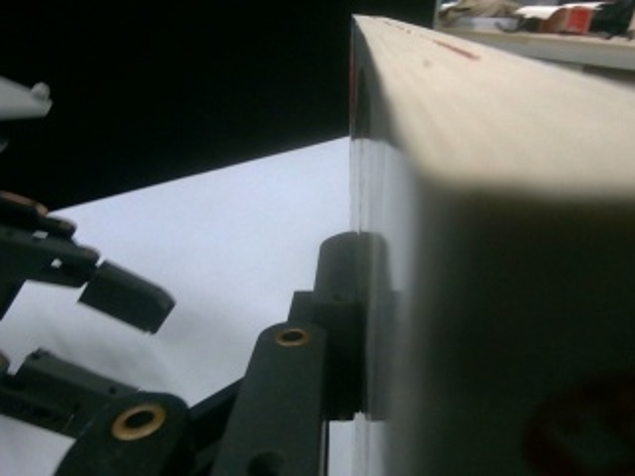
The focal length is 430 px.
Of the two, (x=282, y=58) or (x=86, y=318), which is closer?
(x=86, y=318)

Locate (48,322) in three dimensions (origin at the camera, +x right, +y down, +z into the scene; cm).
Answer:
(-16.2, 5.1, 27.2)

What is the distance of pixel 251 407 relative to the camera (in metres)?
0.062

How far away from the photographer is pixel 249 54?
111.7 centimetres

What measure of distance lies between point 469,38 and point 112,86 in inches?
49.67

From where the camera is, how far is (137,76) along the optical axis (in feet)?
3.142

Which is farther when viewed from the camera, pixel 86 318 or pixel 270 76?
pixel 270 76

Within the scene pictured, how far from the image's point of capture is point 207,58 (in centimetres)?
105.3

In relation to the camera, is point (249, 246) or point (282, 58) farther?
point (282, 58)

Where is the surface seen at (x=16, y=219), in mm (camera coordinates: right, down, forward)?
(-137, -9, 207)

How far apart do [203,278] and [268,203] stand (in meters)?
0.128

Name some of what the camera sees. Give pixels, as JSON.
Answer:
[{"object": "book", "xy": [564, 246]}]

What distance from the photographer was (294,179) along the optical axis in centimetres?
47.2

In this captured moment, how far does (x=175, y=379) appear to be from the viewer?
23.2 centimetres

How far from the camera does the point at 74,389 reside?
151 mm

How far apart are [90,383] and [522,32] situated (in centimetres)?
182.5

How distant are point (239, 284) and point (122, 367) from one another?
91 millimetres

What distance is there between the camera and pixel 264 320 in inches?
10.72
